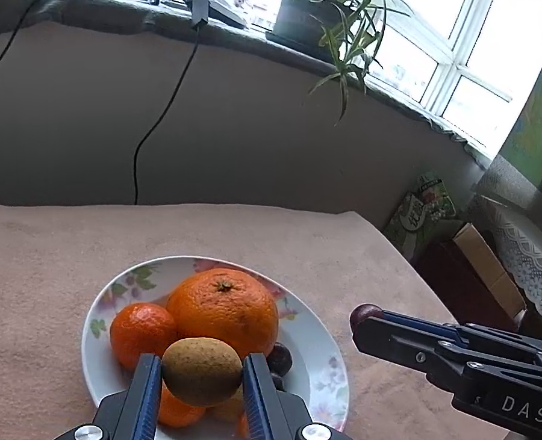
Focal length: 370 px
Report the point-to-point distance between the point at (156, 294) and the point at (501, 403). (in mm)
222 mm

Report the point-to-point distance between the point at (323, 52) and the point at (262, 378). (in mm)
598 mm

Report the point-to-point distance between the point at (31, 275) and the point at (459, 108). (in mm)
2278 mm

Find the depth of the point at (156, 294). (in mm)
248 mm

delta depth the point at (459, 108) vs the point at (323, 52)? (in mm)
1356 mm

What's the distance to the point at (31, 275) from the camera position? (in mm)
231 mm

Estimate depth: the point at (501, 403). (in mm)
110 mm

